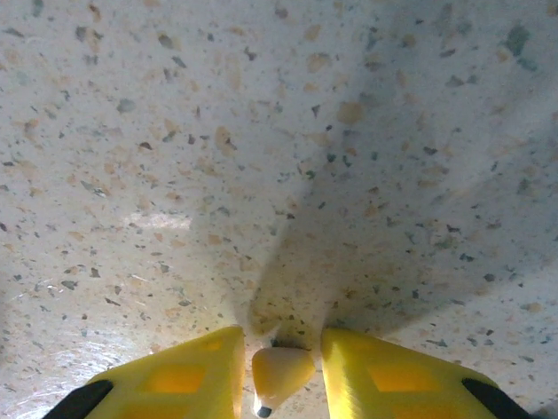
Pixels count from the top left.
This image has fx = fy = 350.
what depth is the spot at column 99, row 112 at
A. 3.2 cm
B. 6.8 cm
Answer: B. 6.8 cm
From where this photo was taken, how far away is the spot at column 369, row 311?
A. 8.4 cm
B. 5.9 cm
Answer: A. 8.4 cm
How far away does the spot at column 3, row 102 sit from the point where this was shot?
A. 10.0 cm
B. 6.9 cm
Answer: B. 6.9 cm
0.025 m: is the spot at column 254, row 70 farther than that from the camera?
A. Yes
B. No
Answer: A. Yes
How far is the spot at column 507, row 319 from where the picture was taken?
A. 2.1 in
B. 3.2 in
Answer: B. 3.2 in
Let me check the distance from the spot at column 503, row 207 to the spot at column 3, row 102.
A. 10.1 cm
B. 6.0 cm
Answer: A. 10.1 cm
